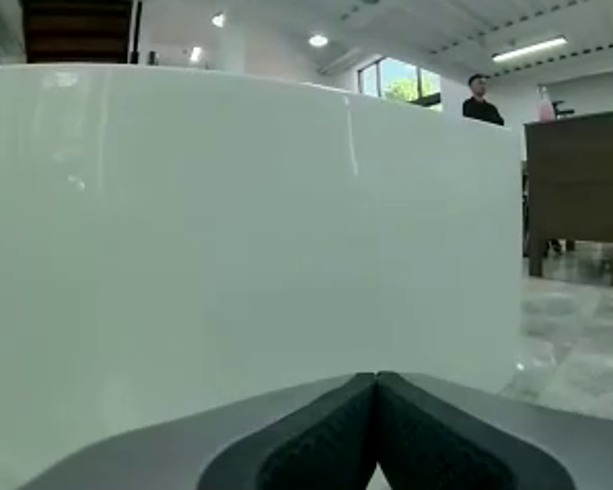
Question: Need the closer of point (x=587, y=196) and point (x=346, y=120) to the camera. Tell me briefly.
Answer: For point (x=587, y=196) versus point (x=346, y=120), closer to the camera is point (x=346, y=120).

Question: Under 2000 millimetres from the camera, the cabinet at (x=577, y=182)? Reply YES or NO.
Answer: YES.

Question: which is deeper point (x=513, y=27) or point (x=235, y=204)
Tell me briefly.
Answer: Of the pair point (x=513, y=27) and point (x=235, y=204), the one farther out is point (x=513, y=27).

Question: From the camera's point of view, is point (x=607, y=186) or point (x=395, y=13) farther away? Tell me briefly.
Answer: As for point (x=395, y=13) and point (x=607, y=186), the farther away is point (x=395, y=13).

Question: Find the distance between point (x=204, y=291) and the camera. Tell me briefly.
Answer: In camera coordinates, point (x=204, y=291) has a depth of 297 millimetres.

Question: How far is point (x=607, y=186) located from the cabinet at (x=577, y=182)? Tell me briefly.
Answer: The estimated distance from the cabinet at (x=577, y=182) to point (x=607, y=186) is 138 millimetres.

